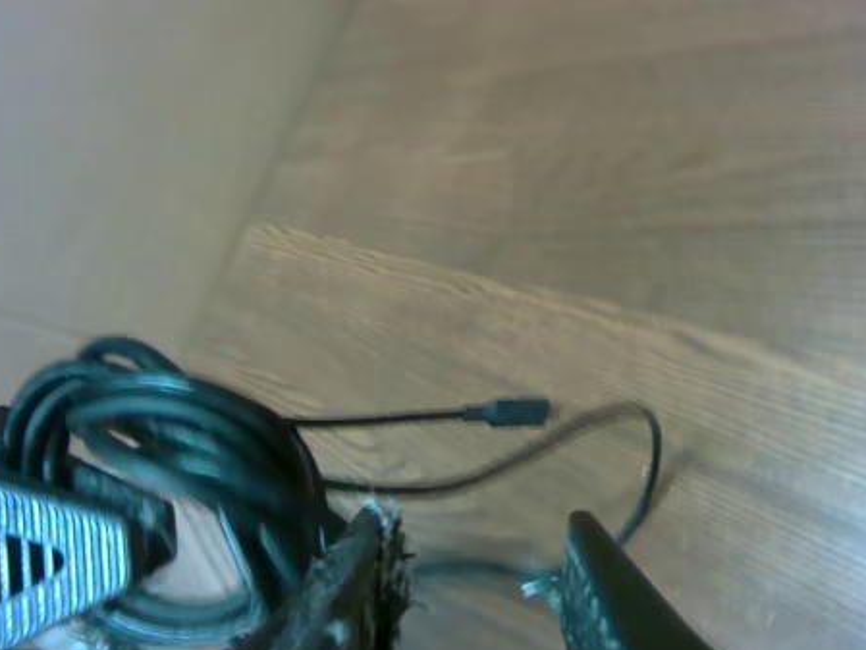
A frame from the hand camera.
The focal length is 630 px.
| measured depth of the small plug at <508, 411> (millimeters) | 456 |
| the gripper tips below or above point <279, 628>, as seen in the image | above |
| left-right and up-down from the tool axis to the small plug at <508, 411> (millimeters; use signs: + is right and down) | +9, +185 |
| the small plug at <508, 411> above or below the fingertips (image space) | above |
